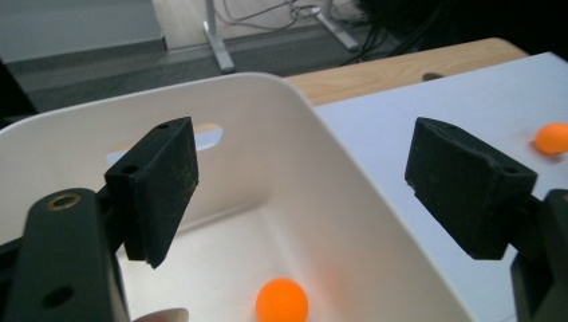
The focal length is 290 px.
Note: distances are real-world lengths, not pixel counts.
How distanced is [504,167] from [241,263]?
23.2cm

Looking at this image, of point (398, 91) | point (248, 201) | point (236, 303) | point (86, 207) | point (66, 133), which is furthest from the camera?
point (398, 91)

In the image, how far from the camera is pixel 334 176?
7.10 inches

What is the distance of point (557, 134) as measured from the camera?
36.1cm

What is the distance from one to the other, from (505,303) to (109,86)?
1.667 meters

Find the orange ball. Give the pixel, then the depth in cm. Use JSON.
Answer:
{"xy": [281, 301], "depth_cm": 22.7}

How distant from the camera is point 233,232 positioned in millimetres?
281

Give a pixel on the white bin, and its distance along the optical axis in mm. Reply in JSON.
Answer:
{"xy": [348, 201], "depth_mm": 174}

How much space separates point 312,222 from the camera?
0.230 m

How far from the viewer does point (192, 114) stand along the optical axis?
0.679 feet

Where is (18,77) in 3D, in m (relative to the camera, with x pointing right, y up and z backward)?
(-1.308, 0.413, -1.422)

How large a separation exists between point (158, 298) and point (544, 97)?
2.011 feet

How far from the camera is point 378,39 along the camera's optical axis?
6.345ft

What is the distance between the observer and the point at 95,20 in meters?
1.436

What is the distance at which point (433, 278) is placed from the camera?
4.95 inches

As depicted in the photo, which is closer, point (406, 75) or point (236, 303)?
point (236, 303)

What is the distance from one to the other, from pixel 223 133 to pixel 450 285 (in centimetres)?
17.7

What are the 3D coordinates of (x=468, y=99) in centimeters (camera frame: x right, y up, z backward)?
(28.5, 9.4, -44.6)

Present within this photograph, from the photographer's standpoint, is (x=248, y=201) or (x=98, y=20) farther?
(x=98, y=20)
